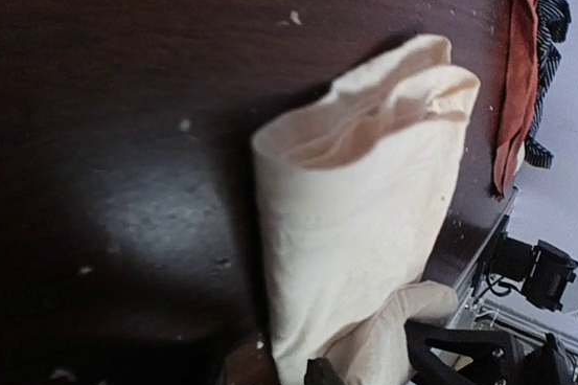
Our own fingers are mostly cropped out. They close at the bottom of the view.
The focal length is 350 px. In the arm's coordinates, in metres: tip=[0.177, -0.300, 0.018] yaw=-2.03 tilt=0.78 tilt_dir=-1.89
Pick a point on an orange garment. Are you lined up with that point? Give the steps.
Orange garment: at (517, 115)
Where the gripper would land, going straight down: (241, 350)
Offset right in the image: about 0.333 m
Offset up in the image: about 0.054 m
Image right, in the arm's axes = (cos(yaw), sin(yaw)) = (cos(-2.03), sin(-2.03)) = (-0.443, -0.896)
Image up, in the arm's axes = (-sin(yaw), cos(yaw)) = (0.896, -0.443)
Move = offset right * image right + offset up * image up = 0.333 * (-0.443, -0.896) + 0.054 * (0.896, -0.443) = (-0.099, -0.322) m
Target = tip + move = (0.177, -0.300) + (-0.099, -0.322) = (0.078, -0.622) m
Length of the move = sqrt((-0.099)^2 + (-0.322)^2) = 0.337 m
Lined up (within 0.02 m)? 0.337 >= 0.02, so no
